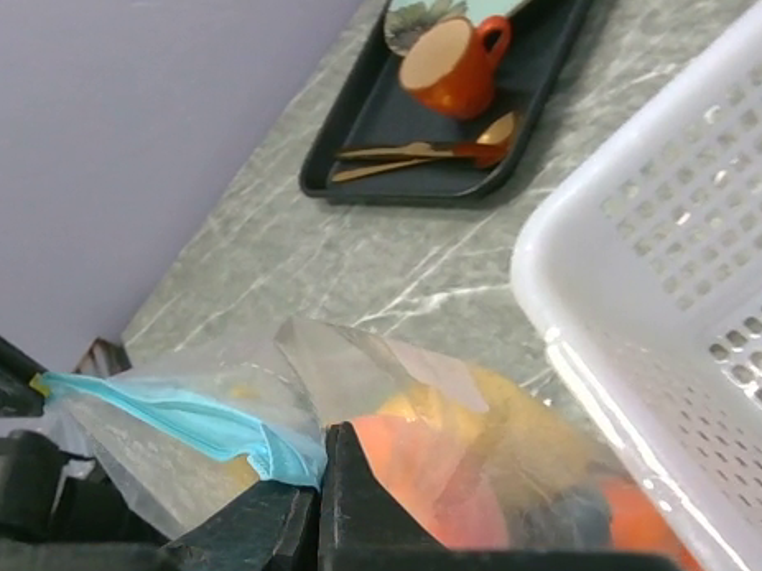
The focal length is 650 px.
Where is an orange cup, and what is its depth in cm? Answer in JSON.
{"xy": [446, 71], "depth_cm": 45.8}
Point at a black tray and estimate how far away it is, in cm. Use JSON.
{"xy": [374, 112], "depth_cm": 60.6}
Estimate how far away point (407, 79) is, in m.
0.486
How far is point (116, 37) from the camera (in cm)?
65.5
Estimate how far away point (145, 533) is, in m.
0.564
